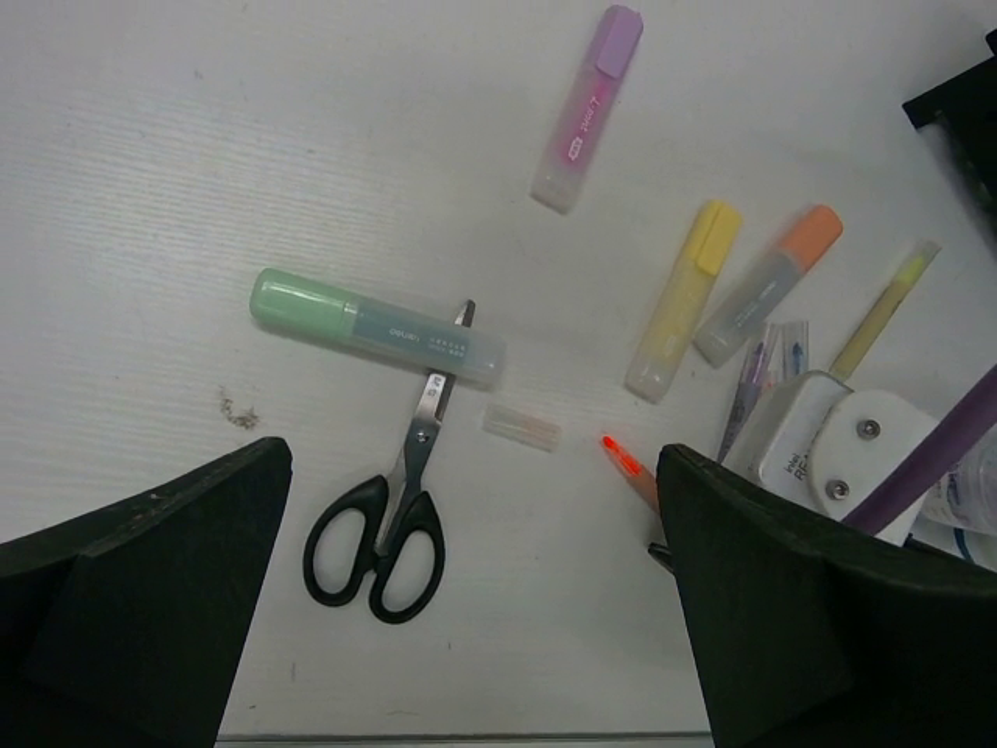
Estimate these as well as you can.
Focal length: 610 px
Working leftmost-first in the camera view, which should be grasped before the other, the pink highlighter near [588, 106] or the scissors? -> the scissors
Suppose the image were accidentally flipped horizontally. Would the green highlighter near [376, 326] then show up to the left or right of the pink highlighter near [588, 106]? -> right
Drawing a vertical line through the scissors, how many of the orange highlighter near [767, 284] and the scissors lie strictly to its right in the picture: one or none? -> one
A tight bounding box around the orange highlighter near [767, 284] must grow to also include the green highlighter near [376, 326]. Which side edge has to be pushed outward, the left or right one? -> left
